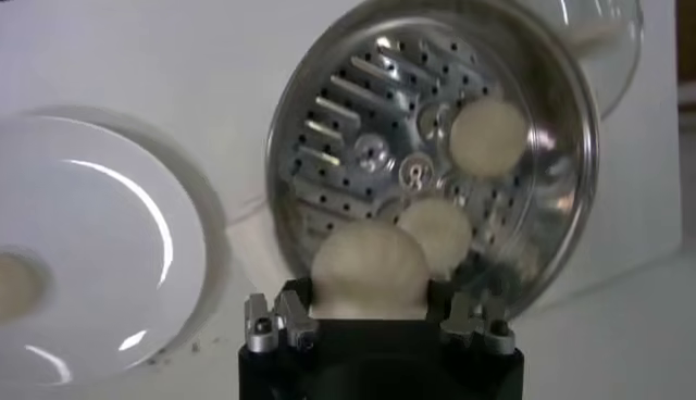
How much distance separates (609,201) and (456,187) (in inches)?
15.85

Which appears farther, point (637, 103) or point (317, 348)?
point (637, 103)

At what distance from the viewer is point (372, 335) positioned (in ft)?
0.507

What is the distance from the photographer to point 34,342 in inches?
17.09

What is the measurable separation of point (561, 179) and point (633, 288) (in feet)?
1.434

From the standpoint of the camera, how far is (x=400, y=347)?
149mm

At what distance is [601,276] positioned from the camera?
2.054 feet

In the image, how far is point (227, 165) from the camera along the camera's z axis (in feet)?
1.486

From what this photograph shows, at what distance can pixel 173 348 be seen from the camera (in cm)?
47.5

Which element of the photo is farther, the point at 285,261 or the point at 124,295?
the point at 124,295

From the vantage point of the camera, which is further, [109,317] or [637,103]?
[637,103]

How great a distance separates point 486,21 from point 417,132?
0.112 m

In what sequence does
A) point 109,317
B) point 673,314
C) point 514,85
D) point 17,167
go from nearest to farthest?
1. point 514,85
2. point 17,167
3. point 109,317
4. point 673,314

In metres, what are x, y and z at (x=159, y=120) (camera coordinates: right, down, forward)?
(-0.233, -0.098, 0.427)

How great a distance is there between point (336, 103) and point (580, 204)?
0.243m

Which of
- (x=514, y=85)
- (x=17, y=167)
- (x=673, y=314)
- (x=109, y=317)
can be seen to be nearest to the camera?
(x=514, y=85)

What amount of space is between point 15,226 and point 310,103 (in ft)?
1.245

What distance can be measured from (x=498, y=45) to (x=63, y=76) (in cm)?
46.6

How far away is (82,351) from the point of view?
448 millimetres

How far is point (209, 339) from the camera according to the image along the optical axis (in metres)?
0.484

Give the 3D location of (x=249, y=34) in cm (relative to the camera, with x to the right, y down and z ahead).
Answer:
(-12.6, -20.6, 43.6)

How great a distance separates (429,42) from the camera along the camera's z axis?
33.5 centimetres

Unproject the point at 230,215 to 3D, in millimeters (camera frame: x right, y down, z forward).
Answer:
(-159, 18, 463)
